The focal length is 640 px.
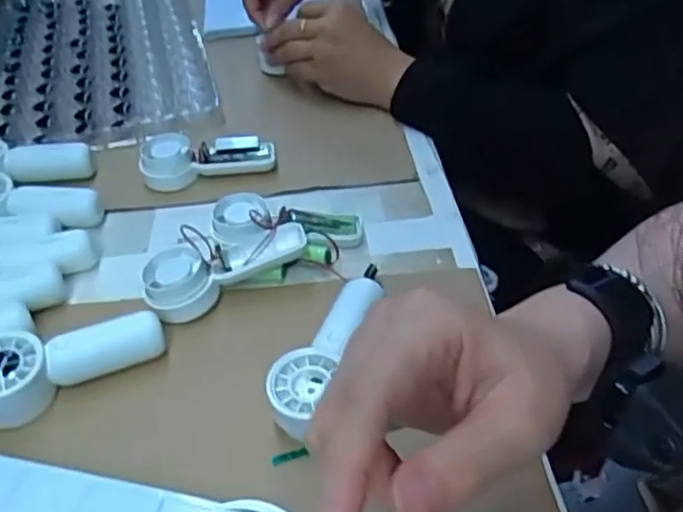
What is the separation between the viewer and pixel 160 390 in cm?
40.9

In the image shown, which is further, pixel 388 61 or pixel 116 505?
pixel 388 61

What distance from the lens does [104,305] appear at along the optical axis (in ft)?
1.45

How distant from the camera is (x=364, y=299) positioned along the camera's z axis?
1.289 ft

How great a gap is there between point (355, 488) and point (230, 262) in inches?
11.34

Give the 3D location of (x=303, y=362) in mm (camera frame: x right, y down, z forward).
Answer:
(-21, 60, 361)

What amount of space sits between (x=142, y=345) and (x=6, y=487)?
0.10 metres

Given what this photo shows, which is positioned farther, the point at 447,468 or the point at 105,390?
the point at 105,390

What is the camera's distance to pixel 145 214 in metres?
0.51

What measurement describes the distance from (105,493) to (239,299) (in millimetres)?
159

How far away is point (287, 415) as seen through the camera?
0.34 metres

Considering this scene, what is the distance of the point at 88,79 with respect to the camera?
0.66 meters

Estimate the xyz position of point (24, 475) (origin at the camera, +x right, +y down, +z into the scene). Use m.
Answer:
(-0.158, 0.110, 0.323)

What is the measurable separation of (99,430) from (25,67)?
18.49 inches

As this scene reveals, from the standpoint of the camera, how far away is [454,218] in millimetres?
495

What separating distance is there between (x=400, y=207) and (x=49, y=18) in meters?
0.55

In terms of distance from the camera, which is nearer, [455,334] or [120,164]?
[455,334]

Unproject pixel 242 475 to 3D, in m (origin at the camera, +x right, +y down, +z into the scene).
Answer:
(-0.063, 0.139, 0.410)

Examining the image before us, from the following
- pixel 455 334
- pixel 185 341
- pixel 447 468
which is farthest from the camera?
pixel 185 341

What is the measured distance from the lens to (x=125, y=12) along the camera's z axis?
2.627 ft

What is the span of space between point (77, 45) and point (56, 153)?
253mm

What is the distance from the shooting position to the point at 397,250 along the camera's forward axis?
1.536 ft

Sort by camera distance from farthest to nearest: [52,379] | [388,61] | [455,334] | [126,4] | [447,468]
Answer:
1. [126,4]
2. [388,61]
3. [52,379]
4. [455,334]
5. [447,468]
